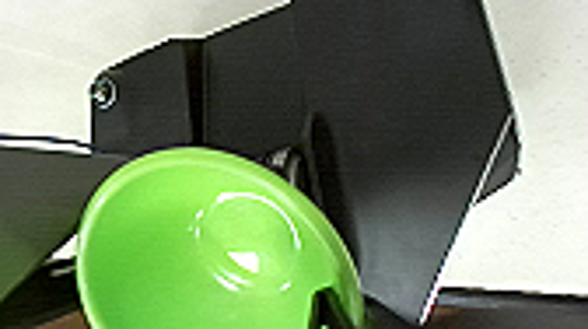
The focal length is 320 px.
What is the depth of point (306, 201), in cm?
12.8
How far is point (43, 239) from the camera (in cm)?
13.3
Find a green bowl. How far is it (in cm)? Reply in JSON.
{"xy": [218, 239], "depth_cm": 16.8}
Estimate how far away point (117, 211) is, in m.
0.145
